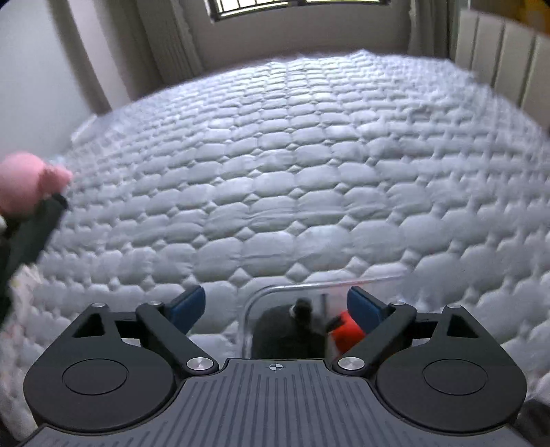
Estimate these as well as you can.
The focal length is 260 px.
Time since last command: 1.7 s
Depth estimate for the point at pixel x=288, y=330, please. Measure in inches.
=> 7.9
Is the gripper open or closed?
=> The gripper is open.
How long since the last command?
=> It has been 1.7 s since the last command.
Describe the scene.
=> A dark two-fingered gripper reaches over a pale grey quilted cover. Between its fingers is a clear-edged container or frame with dark and red items in it. A pink rounded object sits at the left edge, and a barred window is partly visible at the top.
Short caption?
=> Gripper over a quilted bedspread
